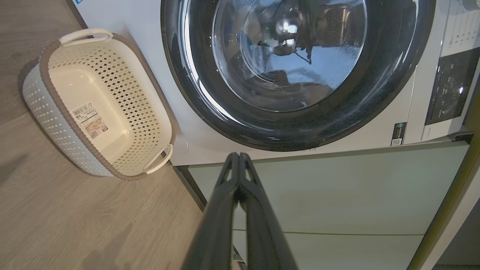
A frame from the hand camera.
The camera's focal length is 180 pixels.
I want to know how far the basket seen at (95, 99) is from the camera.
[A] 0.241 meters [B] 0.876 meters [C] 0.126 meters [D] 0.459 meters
D
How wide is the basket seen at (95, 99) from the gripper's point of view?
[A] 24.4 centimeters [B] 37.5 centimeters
A
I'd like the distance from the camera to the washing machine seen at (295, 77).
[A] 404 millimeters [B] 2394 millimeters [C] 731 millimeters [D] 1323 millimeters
A
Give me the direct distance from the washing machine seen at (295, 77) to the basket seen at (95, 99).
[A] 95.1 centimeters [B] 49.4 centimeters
B
